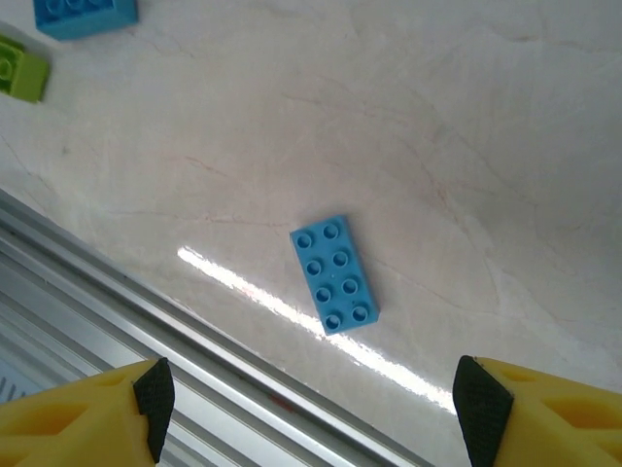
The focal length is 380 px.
Distance between the eight-studded blue brick at pixel (334, 274) and the worktop at pixel (486, 147) please
Answer:
10.9 cm
To grasp the eight-studded blue brick, what opening width is needed?
Answer:
3.3 cm
I'd like the distance from the camera to the eight-studded blue brick.
Answer:
21.6 cm
